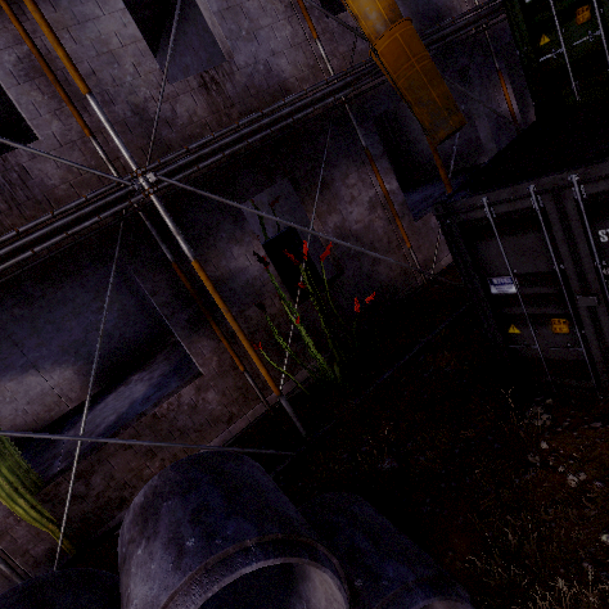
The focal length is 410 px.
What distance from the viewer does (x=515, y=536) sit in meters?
3.54

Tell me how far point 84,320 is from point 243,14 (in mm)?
10153

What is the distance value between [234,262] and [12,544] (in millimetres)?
5014

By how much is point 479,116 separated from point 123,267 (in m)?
11.0

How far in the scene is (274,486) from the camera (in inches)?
118

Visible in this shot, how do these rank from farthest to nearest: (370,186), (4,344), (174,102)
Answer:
(4,344) > (370,186) > (174,102)

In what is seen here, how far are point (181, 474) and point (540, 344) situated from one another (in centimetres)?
396

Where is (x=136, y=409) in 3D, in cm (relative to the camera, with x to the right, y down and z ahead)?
(-405, 253, 1001)

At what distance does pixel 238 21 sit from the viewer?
6.52 m

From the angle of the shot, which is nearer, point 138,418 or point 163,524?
point 163,524

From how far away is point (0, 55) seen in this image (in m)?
5.26

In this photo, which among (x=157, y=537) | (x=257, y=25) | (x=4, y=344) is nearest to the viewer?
(x=157, y=537)

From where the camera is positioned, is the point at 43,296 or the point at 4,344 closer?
the point at 43,296

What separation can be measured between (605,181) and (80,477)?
7210 mm

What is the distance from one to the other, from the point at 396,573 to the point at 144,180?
4248 mm

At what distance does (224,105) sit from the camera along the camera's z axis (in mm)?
6520

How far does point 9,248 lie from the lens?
4.01 meters

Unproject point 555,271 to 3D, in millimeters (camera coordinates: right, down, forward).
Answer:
(2464, -321, 3991)

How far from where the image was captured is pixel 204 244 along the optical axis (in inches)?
258

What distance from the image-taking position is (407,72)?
4055 millimetres

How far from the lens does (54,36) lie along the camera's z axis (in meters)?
4.03

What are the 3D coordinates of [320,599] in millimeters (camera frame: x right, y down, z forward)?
(104, 1893, 2643)

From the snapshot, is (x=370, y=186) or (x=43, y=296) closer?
(x=43, y=296)
